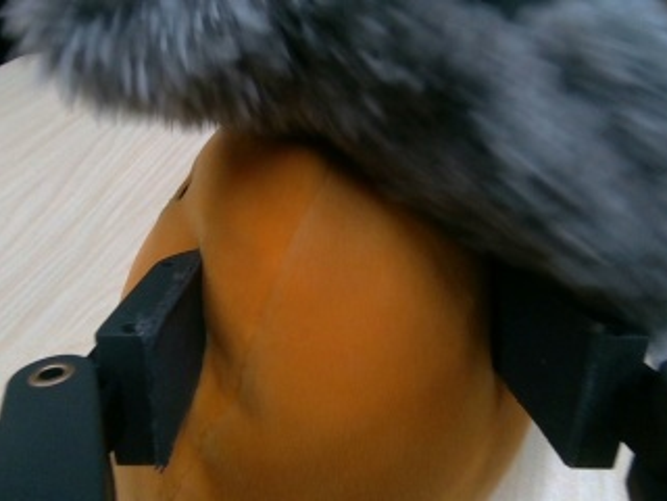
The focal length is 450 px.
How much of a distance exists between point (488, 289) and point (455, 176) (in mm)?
24

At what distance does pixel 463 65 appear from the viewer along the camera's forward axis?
2.69 inches

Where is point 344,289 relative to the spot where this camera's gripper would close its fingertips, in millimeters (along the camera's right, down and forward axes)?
(-1, -1, -40)

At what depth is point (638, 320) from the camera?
0.220 feet

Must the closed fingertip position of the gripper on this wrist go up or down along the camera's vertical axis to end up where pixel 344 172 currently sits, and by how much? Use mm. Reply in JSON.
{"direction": "up", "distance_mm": 21}

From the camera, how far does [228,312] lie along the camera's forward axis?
0.08 meters

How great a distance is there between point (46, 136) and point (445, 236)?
0.39 m

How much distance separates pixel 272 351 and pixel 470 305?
3.7cm

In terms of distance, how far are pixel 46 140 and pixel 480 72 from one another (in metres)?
0.39

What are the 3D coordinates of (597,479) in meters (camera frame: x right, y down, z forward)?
(0.092, 0.080, 0.164)

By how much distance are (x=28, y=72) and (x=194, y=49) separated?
52.2 centimetres

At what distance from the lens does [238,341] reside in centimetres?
7.5

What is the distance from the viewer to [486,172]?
2.96 inches

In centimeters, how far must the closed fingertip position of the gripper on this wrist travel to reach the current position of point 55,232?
23.5

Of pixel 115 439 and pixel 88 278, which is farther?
pixel 88 278

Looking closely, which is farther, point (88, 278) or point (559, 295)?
point (88, 278)

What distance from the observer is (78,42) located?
0.07 meters

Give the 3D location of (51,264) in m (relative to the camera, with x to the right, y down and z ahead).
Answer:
(-0.162, 0.008, 0.250)

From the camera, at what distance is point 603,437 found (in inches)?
2.75

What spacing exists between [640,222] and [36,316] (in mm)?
253

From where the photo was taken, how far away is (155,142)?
34.3 cm

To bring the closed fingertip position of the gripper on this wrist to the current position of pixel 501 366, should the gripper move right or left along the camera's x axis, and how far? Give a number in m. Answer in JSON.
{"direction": "right", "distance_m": 0.029}

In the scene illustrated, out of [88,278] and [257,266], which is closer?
[257,266]

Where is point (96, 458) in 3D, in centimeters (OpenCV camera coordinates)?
(-2.6, 2.2, 4.7)

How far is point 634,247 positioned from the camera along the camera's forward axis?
2.89 inches
